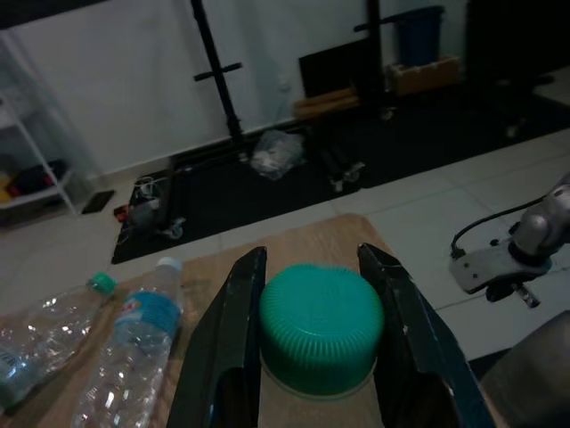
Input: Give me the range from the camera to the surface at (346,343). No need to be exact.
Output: roughly 7 cm
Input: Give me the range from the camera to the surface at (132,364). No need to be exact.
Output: roughly 30 cm
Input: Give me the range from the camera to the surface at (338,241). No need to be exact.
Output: roughly 44 cm
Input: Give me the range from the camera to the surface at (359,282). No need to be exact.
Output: roughly 8 cm
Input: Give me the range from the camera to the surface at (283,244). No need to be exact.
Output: roughly 45 cm
